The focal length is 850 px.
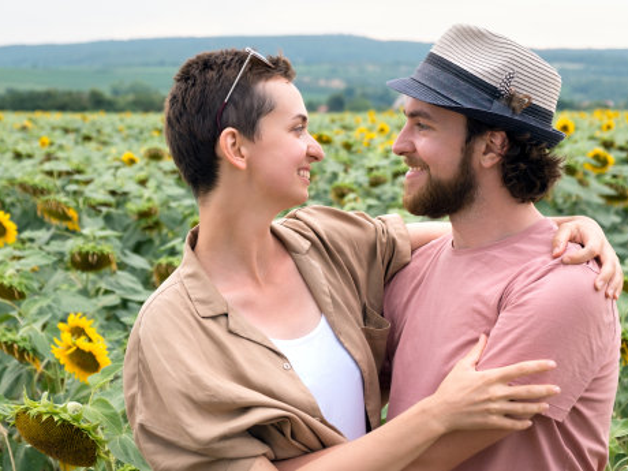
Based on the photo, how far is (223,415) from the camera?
64.2 inches

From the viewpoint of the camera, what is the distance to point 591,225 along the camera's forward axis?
1907 millimetres

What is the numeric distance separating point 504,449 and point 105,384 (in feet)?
3.40

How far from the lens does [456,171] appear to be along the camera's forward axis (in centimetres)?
194

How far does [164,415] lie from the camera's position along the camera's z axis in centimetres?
164

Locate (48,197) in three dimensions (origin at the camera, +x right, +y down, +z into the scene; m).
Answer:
(-1.24, -0.18, 3.94)

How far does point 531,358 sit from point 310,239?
650 millimetres

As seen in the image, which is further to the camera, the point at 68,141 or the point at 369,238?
the point at 68,141

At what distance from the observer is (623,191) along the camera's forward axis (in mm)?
4977

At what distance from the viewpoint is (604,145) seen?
6974 mm

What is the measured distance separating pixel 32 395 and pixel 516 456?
1.64 m

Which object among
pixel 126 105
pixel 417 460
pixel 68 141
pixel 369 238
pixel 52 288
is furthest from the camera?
pixel 126 105

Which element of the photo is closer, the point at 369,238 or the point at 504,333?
the point at 504,333

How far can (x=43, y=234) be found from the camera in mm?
3717

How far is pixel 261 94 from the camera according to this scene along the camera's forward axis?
186 cm

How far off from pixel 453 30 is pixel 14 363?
5.66 feet

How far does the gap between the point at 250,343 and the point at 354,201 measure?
106 inches

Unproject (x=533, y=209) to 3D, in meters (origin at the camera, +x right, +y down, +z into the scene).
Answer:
(0.51, -0.06, 1.99)

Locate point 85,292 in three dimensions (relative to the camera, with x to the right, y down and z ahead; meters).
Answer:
(-0.87, 0.22, 3.20)

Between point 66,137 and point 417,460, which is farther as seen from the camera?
point 66,137

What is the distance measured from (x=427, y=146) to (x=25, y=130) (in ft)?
37.9

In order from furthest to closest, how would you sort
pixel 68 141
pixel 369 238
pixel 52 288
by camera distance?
1. pixel 68 141
2. pixel 52 288
3. pixel 369 238

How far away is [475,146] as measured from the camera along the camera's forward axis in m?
1.94
